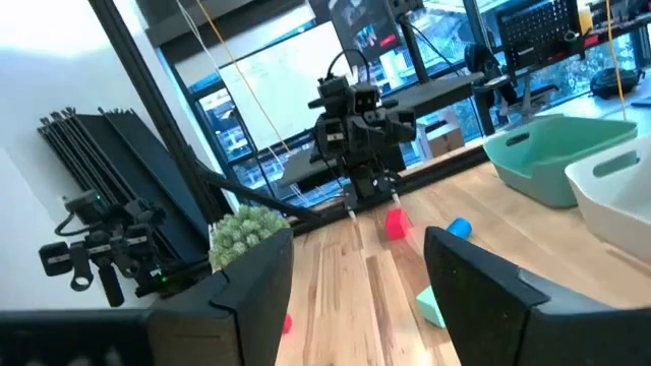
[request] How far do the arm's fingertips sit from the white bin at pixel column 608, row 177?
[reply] 44.1 centimeters
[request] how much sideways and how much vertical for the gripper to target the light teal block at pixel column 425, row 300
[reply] right by 9.3 centimeters / down by 19.3 centimeters
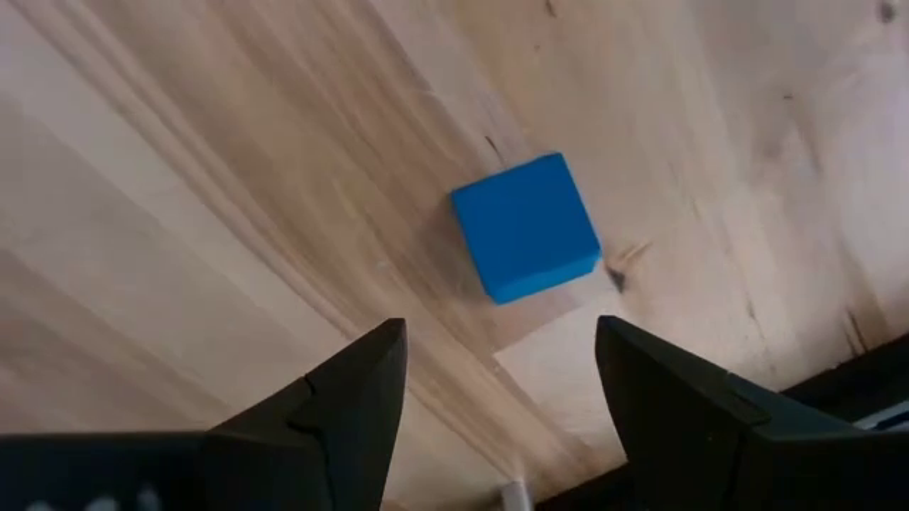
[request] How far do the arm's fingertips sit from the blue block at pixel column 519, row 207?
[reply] 3.3 centimeters
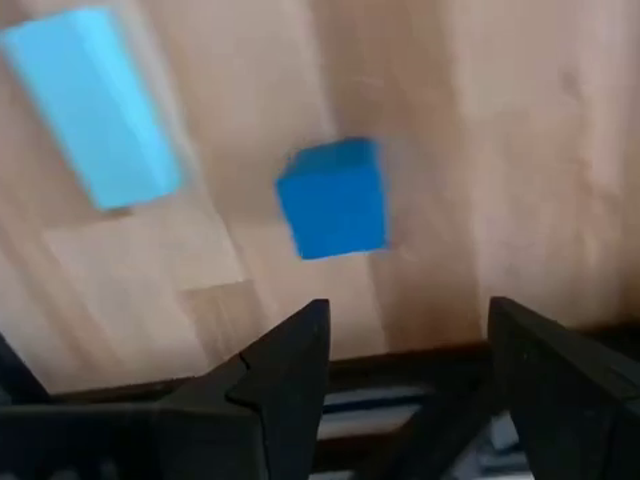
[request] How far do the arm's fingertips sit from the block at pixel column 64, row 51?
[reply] 13.4 centimeters
